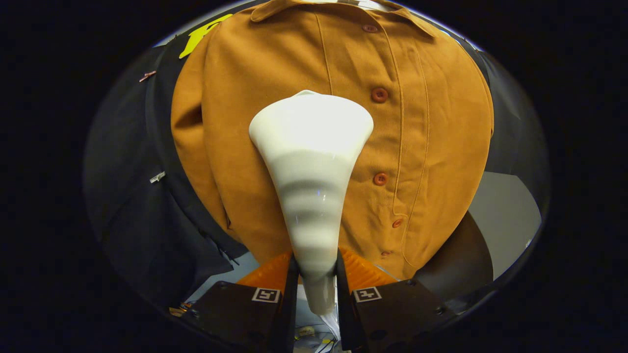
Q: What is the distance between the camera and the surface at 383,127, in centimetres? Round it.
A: 13
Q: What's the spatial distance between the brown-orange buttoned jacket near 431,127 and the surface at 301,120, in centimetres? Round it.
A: 13
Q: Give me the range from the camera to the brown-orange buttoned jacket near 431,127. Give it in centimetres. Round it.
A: 13
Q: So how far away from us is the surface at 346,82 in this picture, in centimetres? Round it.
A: 11
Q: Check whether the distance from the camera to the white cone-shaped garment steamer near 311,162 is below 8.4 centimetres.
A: No.
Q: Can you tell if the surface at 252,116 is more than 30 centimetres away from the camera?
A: No.
